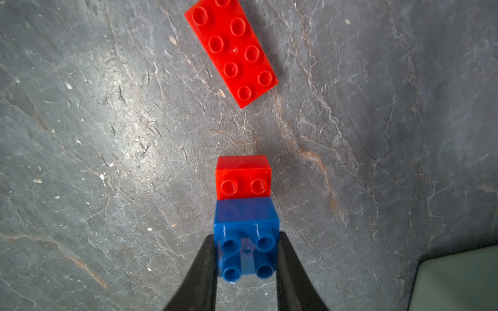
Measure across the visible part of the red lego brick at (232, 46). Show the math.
Real span ≈ 3.1 cm
Opposite edges: (211, 60), (254, 33)
Apparent span = √((254 - 211)² + (60 - 33)²) = 51 px
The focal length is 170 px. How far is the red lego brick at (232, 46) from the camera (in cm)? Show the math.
Depth = focal length · real span / apparent span = 170 · 3.1 / 51 = 10.3 cm
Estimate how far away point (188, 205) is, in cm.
17.0
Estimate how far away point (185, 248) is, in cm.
18.7
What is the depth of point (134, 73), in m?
0.130
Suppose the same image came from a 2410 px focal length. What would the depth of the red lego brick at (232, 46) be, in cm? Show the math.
Depth = focal length · real span / apparent span = 2410 · 3.1 / 51 = 146.5 cm
